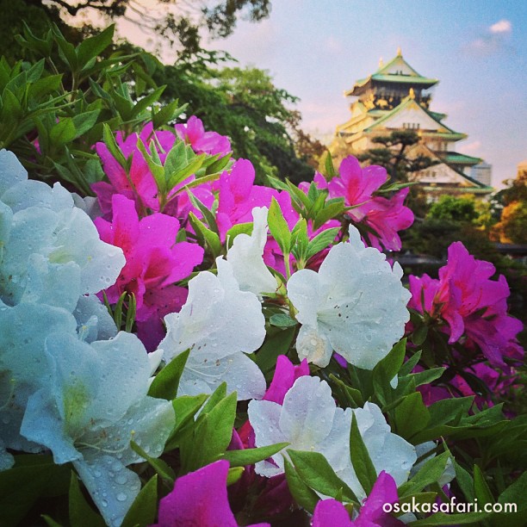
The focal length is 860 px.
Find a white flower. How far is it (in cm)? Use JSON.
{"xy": [100, 415], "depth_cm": 41.8}
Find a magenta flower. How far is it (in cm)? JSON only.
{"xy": [148, 263], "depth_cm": 44.7}
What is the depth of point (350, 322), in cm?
44.3
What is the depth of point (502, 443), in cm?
45.6
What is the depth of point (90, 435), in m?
0.419
